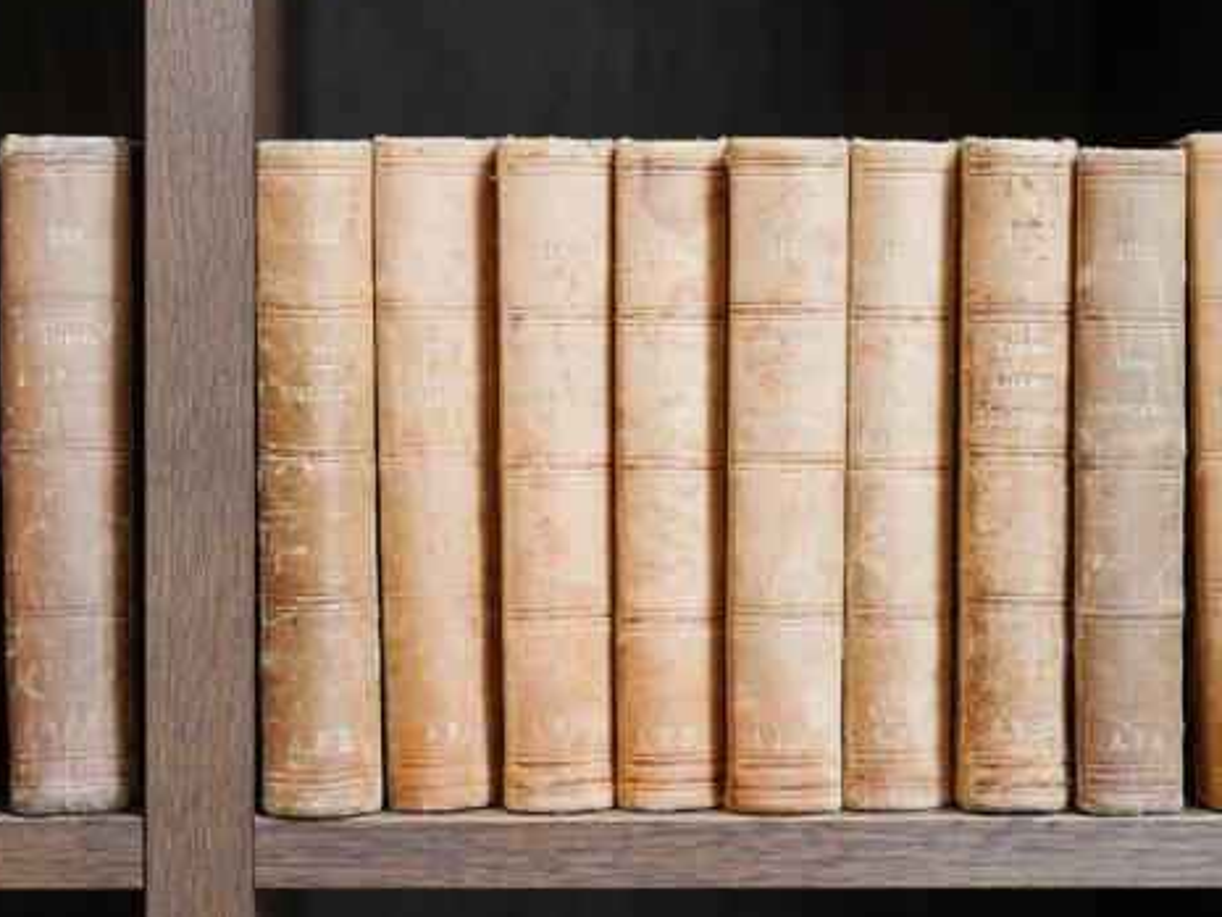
**The tan leather book spine at (69,474) to the old book at (434,471), how far, in inches? A rough figure will do. Write numbers in words.**
Four inches.

**The tan leather book spine at (69,474) — depth, in inches? A rough figure will do. Write numbers in words.**
Thirty-one inches.

**Please report the distance between the lens and the leather binding at (784,471). I need it in inches. A rough figure will do. Write numbers in words.**
Thirty-one inches.

**Need depth of the old book at (434,471) from the camera. I need it in inches. A rough figure will do. Write numbers in words.**
Thirty-one inches.

**Looking at this photo, what's the depth of pixel (666,652), in inches? A rough figure will do. Write numbers in words.**
Thirty-one inches.

**what is distance of pixel (148,161) to the camera
I need it in inches. A rough figure will do. Write numbers in words.**
Thirty-one inches.

**depth of pixel (24,229)
I need it in inches. A rough figure will do. Write numbers in words.**
Thirty-one inches.

**Estimate the distance from the camera to pixel (432,437). I need it in inches. A rough figure will do. Write numbers in words.**
Thirty-one inches.

